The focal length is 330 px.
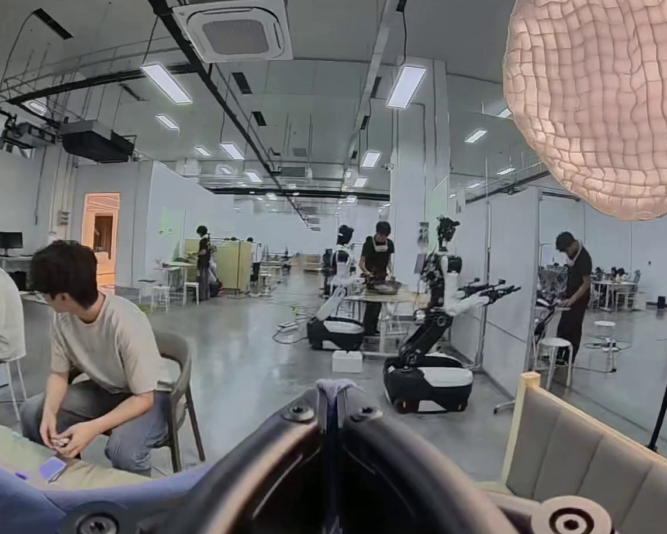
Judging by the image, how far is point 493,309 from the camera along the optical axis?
3017mm

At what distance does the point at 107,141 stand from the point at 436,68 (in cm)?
672.4

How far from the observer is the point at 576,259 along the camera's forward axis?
10.013 ft

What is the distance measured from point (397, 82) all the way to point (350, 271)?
8.234 feet

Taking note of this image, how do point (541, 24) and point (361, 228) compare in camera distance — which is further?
point (361, 228)

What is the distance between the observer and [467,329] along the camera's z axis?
3.596 meters

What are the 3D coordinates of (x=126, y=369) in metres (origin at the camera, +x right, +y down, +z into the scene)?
(-0.760, 0.386, 1.042)

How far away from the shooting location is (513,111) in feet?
3.188

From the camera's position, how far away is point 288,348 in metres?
4.077

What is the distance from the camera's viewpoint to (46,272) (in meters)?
0.813

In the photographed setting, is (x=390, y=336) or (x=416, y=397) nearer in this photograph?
(x=416, y=397)

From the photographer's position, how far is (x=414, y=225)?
225.17 inches

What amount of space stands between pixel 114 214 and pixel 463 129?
26.351ft

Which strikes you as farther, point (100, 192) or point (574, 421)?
point (100, 192)

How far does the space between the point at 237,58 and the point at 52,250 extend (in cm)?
309.0

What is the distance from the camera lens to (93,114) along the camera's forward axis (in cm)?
541.3

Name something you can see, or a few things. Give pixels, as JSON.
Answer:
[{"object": "padded bench", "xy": [626, 483]}]

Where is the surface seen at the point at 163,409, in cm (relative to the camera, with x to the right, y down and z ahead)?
(-68.4, 58.3, 115.9)
